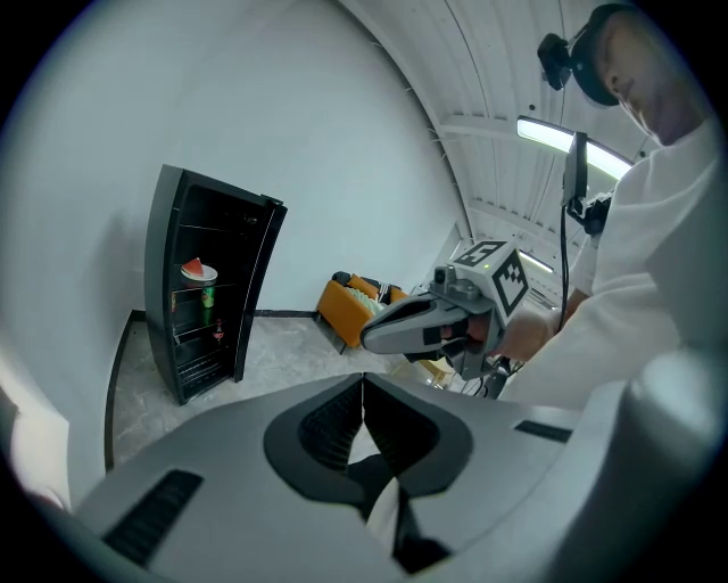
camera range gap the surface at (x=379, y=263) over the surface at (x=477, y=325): 2.15 metres
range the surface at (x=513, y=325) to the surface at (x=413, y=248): 2.67 metres
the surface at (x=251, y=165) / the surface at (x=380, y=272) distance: 1.93 metres
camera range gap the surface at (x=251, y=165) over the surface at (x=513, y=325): 0.70 metres
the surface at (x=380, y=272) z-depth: 2.44 metres
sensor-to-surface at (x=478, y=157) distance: 1.80 metres
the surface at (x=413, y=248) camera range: 2.68 metres
